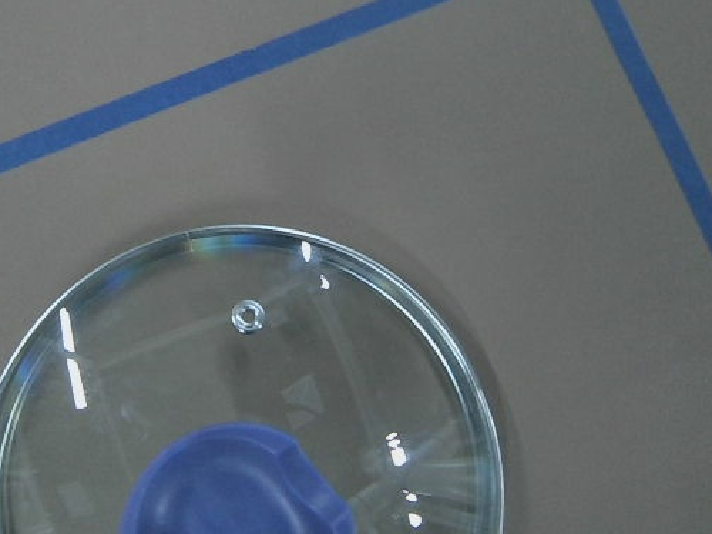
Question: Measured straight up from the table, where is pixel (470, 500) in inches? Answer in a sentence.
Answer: Its height is 0.0 inches.

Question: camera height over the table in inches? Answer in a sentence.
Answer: The camera is at 9.5 inches.

